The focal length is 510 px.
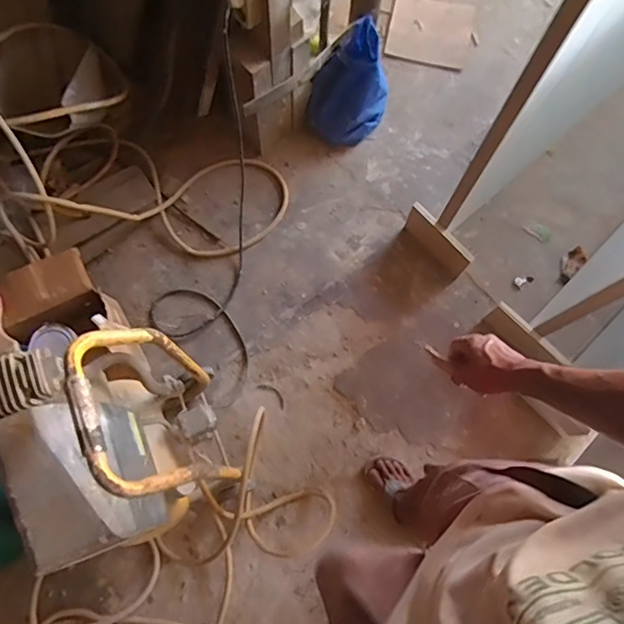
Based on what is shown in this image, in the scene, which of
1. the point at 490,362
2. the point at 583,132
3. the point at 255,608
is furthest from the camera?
the point at 583,132

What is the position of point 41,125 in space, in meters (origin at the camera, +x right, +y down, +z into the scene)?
(-0.623, -0.430, 1.213)

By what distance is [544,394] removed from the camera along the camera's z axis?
0.578 metres

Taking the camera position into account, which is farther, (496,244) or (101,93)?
(496,244)

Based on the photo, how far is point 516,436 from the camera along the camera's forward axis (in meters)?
1.325

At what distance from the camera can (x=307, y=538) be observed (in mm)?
1285

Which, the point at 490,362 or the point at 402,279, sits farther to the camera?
the point at 402,279

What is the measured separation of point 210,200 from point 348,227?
41.8 cm

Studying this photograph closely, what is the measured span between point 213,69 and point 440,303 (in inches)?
37.30

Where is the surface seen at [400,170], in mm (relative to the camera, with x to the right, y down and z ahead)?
(272, -432, 1568)

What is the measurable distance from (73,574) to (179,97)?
1340 millimetres

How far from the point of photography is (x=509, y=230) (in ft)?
4.973

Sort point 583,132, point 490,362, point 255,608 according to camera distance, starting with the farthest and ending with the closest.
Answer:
point 583,132
point 255,608
point 490,362

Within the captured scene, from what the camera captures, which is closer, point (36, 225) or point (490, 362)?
point (490, 362)

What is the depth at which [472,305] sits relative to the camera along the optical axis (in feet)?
4.787

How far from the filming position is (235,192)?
5.013ft

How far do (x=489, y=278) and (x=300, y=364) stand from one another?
0.597m

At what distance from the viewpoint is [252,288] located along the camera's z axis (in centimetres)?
147.2

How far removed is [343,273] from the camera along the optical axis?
4.858 ft

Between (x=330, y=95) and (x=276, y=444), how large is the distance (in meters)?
0.995

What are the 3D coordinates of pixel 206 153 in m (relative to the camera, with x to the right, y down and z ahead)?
(-0.326, -0.492, 1.617)

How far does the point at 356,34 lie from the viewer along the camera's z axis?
1.417 metres

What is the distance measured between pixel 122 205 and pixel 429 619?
4.220 ft
